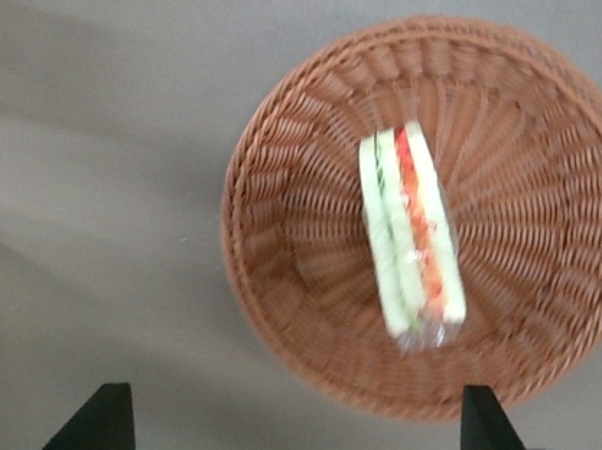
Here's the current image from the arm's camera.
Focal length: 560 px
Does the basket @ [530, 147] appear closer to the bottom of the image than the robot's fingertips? No.
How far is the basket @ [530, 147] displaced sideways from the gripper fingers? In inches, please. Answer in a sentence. Relative to the jaws, the side-to-side position of the basket @ [530, 147] is 6.0in right.
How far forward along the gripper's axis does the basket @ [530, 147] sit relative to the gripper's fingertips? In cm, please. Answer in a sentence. The approach-axis offset between the TCP and the basket @ [530, 147] is 26.5cm.
